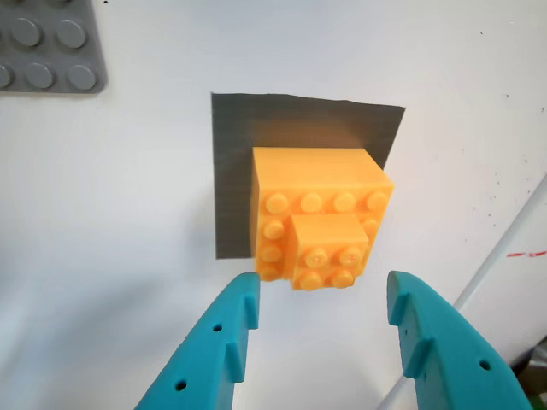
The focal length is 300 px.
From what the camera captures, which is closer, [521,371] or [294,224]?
[294,224]

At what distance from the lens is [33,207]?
77mm

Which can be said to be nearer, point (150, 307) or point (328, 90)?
point (328, 90)

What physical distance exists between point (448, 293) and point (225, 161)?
116 mm

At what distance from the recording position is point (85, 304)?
3.98 inches

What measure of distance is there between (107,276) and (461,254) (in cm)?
12.7

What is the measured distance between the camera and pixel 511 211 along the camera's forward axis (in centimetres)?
10.6

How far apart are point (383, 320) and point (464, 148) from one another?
8.7 cm

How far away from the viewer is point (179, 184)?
0.079 meters

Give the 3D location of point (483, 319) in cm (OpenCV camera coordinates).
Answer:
(10.4, 5.9, 15.1)

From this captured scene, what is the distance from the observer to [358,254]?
0.063 meters

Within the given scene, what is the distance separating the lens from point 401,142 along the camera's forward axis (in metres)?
0.082

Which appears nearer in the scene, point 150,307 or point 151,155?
point 151,155

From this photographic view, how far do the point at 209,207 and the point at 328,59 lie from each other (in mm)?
48

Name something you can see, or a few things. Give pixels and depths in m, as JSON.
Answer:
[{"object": "small orange brick", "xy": [329, 252], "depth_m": 0.063}]

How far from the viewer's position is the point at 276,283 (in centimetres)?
10.9

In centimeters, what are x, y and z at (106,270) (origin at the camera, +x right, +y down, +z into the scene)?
(-5.3, 2.1, 9.3)

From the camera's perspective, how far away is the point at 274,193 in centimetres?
6.3
